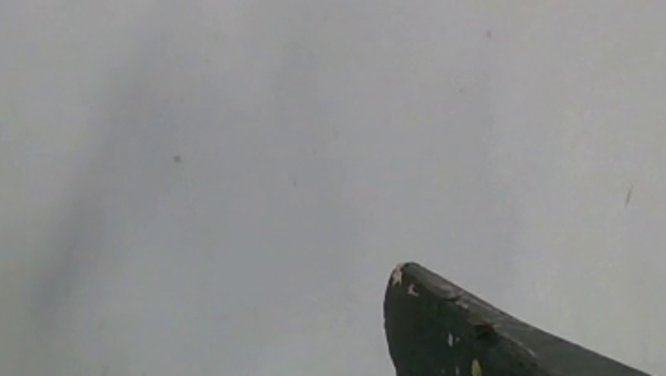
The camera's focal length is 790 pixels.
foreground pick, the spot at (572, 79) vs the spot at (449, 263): spot at (449, 263)
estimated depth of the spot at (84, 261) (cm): 25.0
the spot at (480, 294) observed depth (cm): 27.2
